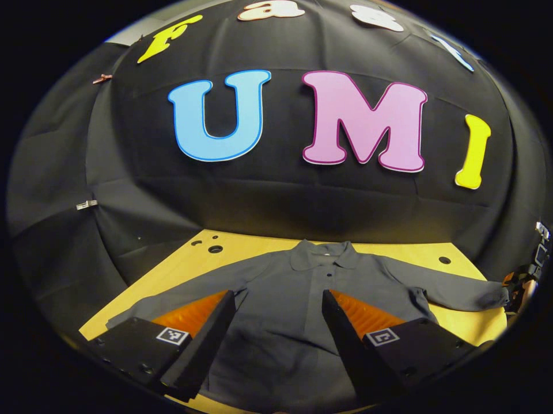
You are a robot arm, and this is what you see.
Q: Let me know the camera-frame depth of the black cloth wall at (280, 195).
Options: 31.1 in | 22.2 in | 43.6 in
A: 22.2 in
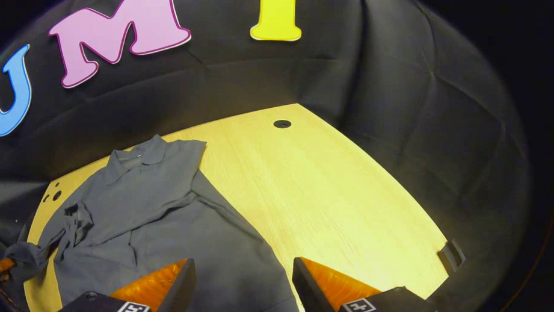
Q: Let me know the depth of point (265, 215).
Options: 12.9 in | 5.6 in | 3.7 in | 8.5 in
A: 12.9 in
